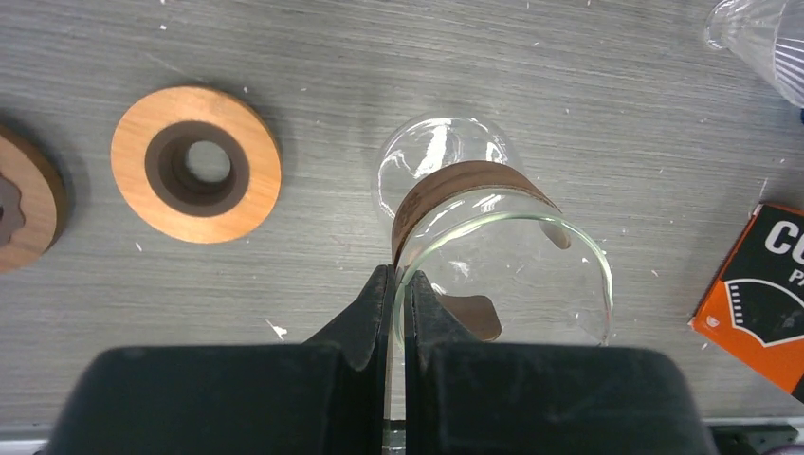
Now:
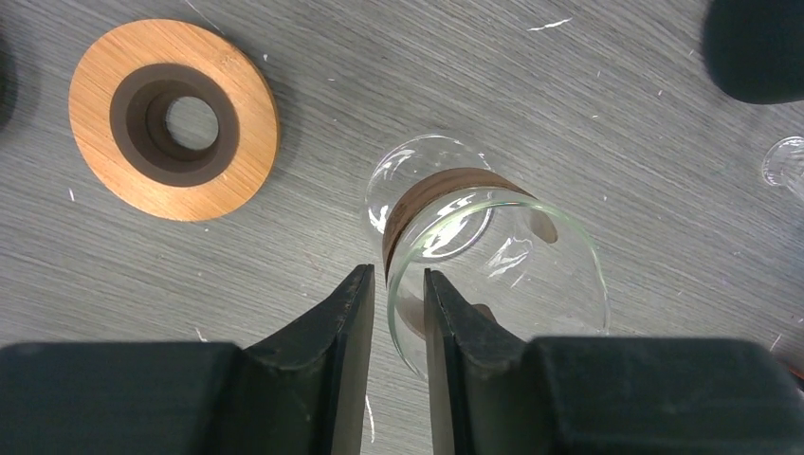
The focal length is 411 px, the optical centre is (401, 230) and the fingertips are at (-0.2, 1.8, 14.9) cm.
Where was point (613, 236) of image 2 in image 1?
[585, 141]
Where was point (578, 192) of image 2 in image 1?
[542, 113]
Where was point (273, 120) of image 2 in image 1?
[269, 140]
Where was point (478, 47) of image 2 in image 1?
[415, 20]
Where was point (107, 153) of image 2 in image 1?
[155, 208]
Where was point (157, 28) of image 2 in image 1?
[158, 99]
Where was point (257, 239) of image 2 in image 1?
[289, 236]
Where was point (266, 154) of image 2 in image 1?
[273, 168]
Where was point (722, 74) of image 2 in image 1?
out of view
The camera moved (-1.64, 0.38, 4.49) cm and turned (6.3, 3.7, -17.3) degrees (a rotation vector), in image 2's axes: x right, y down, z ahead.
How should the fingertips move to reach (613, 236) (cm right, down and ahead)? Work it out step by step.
In image 1: (585, 141)
Lens distortion: small
Without the rotation = (585, 141) rotated by (-6.3, -3.7, 17.3) degrees = (563, 241)
Parallax in x = 563 - 613 = -50 px
Pixels from centre = 563 - 401 = 162 px
Depth = (focal length × move right - pixels from centre × move ahead) / parallax = (411 × (-1.64) - 162 × 4.49) / (-50) = (-674.04 - 727.38) / (-50) = -1401.42 / (-50) = 28.0 cm
Right of the camera ≈ 14.6 cm
Down from the camera ≈ 0.4 cm
From the fingertips = (right, down, depth) - fingertips = (14.6, 0.4, 28.0) - (-0.2, 1.8, 14.9) = (14.8, -1.4, 13.1) cm
Is that point where the fingertips would close? no
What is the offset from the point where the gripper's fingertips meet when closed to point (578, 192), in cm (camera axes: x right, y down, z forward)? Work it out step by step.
In image 1: (542, 113)
Lens distortion: small
Without the rotation = (542, 113) rotated by (-6.3, -3.7, 17.3) degrees = (531, 203)
Parallax in x = 531 - 578 = -47 px
Pixels from centre = 531 - 401 = 130 px
Depth = (focal length × move right - pixels from centre × move ahead) / parallax = (411 × (-1.64) - 130 × 4.49) / (-47) = (-674.04 - 583.7) / (-47) = -1257.74 / (-47) = 26.8 cm
Right of the camera = (x - centre x) × depth / focal length = (578 - 401) × 26.8 / 411 = 11.5 cm
Down from the camera = (y - centre y) × depth / focal length = (192 - 230) × 26.8 / 411 = -2.5 cm
From the fingertips = (right, down, depth) - fingertips = (11.5, -2.5, 26.8) - (-0.2, 1.8, 14.9) = (11.7, -4.3, 11.9) cm
Is that point where the fingertips would close? no
